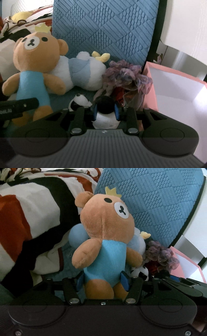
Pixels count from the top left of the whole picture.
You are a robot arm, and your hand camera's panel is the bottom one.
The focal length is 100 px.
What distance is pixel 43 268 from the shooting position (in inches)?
8.10

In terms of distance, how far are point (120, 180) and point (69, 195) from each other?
0.612 ft

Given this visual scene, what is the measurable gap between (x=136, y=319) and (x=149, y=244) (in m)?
0.326

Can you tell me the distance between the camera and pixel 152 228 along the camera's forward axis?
34.0 cm

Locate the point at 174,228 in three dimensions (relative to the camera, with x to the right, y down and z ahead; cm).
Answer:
(27.0, -8.4, 29.7)

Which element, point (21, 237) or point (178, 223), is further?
point (178, 223)

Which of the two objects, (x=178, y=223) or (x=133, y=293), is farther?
(x=178, y=223)

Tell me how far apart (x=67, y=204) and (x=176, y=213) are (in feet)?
1.256

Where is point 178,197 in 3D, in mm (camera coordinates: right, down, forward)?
(270, -192, 237)

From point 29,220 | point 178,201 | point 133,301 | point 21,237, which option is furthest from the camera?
point 178,201

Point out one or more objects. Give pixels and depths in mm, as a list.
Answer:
- brown plush bear (104, 258): 138 mm

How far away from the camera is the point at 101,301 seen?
62mm

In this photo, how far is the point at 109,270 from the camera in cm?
13.7

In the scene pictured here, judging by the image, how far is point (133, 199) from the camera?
30.0cm

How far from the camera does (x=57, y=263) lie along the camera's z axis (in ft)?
0.825

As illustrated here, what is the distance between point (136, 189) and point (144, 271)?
0.280 meters

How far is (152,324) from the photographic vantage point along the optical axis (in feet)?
0.118

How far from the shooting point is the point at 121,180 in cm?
27.6
